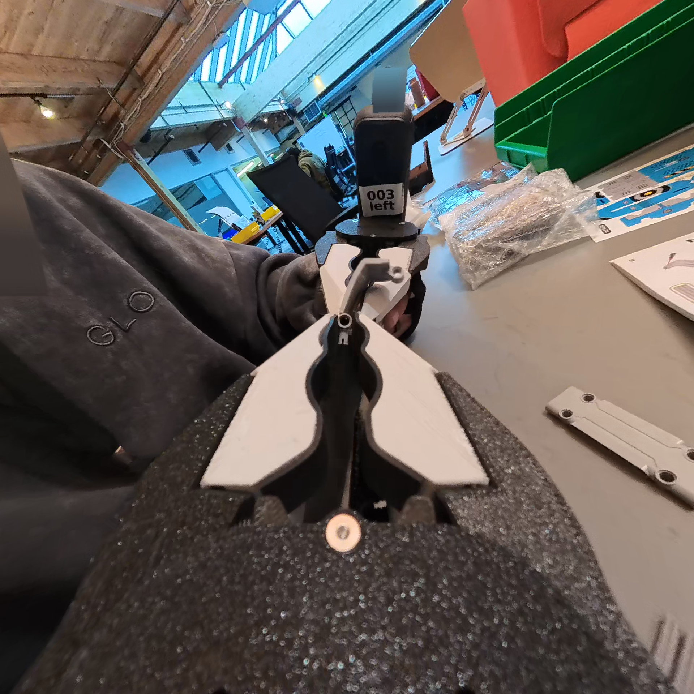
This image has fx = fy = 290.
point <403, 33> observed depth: 469.4 cm
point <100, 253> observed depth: 26.8 cm
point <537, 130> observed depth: 49.5 cm
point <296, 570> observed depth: 4.7 cm
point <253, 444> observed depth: 7.2 cm
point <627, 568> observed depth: 12.4 cm
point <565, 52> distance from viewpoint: 46.9 cm
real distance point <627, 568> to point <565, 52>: 70.5 cm
